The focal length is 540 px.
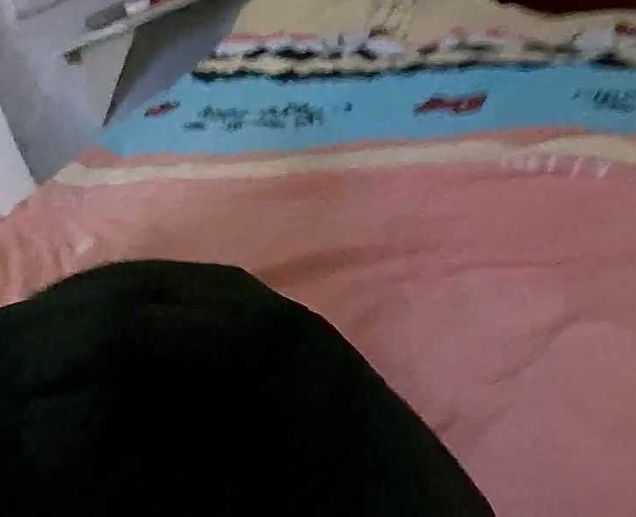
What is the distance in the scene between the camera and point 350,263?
0.377 metres

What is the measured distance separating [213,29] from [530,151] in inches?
38.62

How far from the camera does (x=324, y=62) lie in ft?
2.756

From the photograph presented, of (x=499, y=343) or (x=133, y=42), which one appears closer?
(x=499, y=343)

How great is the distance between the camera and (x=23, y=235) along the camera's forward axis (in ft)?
1.984

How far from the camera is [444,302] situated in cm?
32.2

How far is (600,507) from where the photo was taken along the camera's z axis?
7.51 inches

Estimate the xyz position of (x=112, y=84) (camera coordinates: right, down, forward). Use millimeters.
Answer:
(-466, -406, 1102)

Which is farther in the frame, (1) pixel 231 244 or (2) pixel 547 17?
(2) pixel 547 17

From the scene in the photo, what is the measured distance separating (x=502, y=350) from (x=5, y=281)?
19.43 inches

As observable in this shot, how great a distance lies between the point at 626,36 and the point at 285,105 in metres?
0.555

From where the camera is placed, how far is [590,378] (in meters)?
0.249

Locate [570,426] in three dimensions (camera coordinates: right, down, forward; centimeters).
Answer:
(12.2, 7.9, 22.9)

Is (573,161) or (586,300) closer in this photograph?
(586,300)

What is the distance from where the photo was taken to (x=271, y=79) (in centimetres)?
83.5

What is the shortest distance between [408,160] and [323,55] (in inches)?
18.09

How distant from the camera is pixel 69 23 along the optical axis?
104.2cm

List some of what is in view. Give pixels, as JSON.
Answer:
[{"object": "jacket", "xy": [191, 500]}]
